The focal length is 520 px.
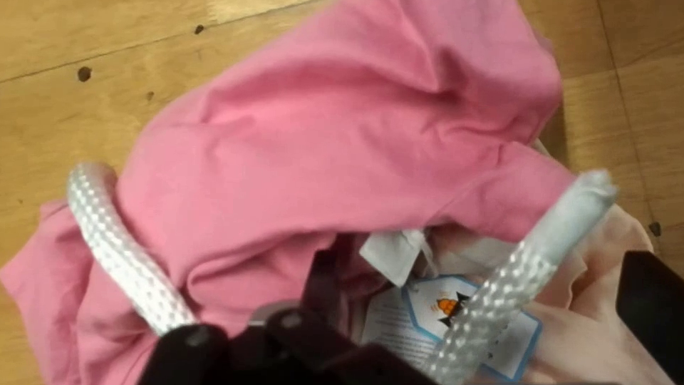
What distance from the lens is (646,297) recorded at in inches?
5.47

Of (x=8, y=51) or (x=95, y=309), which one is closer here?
(x=95, y=309)

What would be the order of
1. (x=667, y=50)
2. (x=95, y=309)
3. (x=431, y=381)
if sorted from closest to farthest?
1. (x=431, y=381)
2. (x=95, y=309)
3. (x=667, y=50)

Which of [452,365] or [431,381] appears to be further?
[452,365]

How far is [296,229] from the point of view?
0.155 meters

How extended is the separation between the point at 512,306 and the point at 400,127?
0.216 feet

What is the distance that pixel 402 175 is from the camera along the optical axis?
0.520 feet

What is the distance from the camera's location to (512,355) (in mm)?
175

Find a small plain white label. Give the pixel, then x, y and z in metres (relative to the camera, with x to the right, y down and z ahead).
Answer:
[390,259], at (0.015, 0.021, 0.160)

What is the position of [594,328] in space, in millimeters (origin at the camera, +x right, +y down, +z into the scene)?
(93, 50, 186)

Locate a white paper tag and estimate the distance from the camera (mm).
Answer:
[437, 300], 187 mm

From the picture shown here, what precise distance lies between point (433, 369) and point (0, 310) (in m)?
0.276

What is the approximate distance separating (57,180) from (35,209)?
22mm

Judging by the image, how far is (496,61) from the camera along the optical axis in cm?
14.9

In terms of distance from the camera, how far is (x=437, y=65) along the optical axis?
154 millimetres

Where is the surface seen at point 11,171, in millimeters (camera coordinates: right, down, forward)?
(-198, -13, 332)

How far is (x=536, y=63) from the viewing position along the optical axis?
0.496 ft

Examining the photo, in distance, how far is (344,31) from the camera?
0.169 metres

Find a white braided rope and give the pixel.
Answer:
(520, 274)

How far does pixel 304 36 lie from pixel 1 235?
254 millimetres
